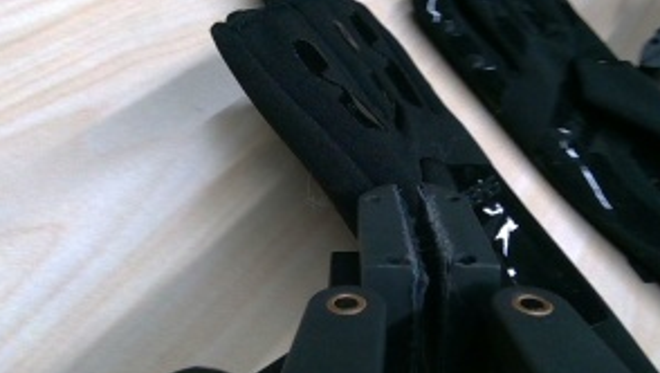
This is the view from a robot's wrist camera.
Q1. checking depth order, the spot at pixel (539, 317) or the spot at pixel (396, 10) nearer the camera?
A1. spot at pixel (539, 317)

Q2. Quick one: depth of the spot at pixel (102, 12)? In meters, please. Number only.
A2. 0.164

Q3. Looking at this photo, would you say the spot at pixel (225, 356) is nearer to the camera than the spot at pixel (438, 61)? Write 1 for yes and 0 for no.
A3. 1

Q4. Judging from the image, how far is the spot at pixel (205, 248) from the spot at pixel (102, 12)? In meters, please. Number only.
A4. 0.087

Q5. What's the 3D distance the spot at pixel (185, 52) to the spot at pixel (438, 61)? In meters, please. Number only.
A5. 0.102

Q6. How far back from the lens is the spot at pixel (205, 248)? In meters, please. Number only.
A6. 0.141

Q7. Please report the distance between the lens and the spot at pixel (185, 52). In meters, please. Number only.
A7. 0.168

